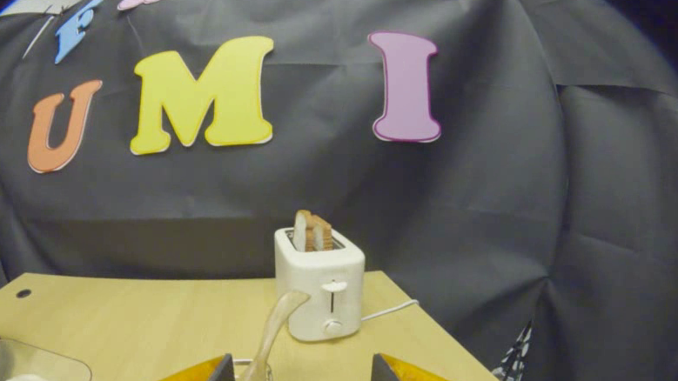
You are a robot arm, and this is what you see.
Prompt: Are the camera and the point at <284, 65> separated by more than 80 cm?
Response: no

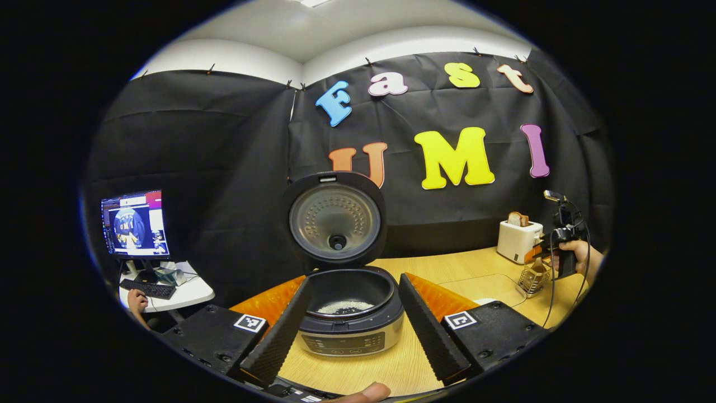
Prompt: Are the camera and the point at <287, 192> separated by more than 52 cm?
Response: no

